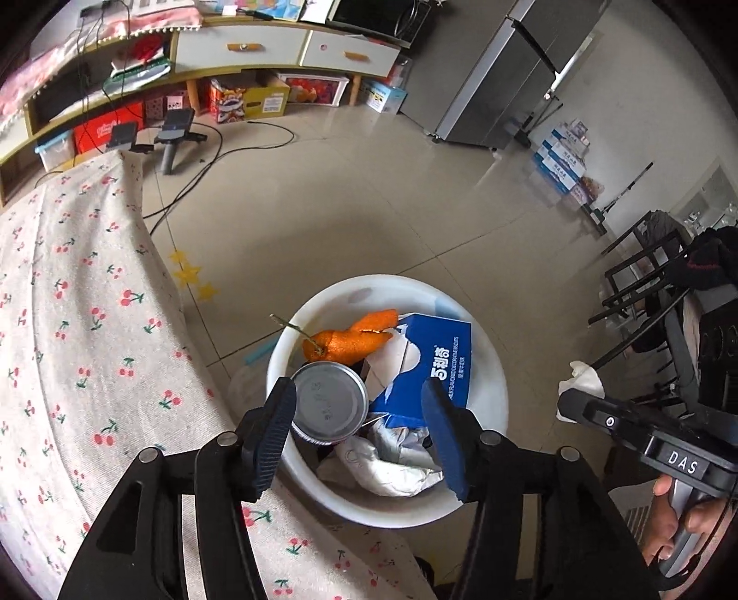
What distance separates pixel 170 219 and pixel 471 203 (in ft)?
3.48

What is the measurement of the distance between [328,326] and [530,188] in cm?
203.1

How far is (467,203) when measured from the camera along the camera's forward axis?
3.377 ft

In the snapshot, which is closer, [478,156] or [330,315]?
[330,315]

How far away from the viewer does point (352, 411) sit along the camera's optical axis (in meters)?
0.17

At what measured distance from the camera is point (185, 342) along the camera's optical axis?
0.15m

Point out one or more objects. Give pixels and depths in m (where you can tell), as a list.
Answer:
- can [330, 406]: 0.164 m
- cherry-print cloth [69, 323]
- blue biscuit box [438, 365]: 0.183 m
- white trash bin [489, 369]: 0.227 m
- low cabinet [277, 46]
- orange peel [351, 339]: 0.198 m

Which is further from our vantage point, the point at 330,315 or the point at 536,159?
the point at 536,159

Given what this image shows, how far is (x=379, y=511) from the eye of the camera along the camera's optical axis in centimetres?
14.4

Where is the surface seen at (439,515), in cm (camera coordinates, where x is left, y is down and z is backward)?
(-5.3, 13.7, -14.9)

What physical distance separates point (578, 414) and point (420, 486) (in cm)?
11.2

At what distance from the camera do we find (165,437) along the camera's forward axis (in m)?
0.11

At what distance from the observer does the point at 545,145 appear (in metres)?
2.16

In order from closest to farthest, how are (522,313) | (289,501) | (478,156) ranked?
1. (289,501)
2. (522,313)
3. (478,156)

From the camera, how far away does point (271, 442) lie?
0.08 meters

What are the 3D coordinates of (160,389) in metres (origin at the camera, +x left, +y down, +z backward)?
(0.111, 0.043, -0.124)

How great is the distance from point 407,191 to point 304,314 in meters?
0.84

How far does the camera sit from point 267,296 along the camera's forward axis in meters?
0.54
